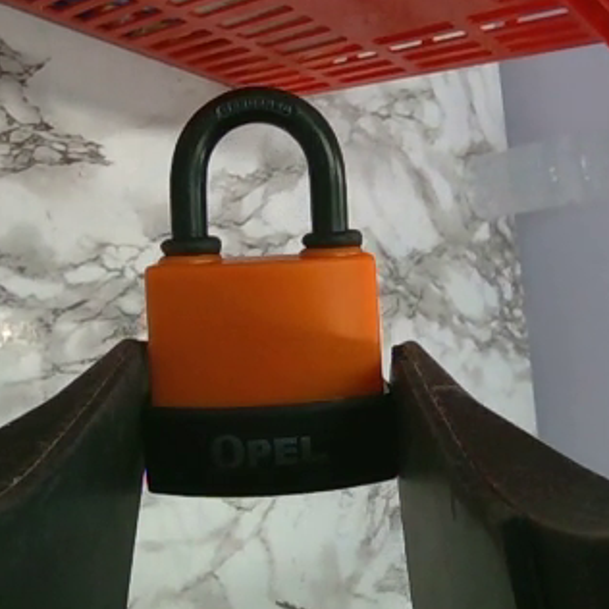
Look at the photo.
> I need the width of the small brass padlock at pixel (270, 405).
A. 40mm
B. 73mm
A. 40mm
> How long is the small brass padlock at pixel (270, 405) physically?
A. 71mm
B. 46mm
A. 71mm
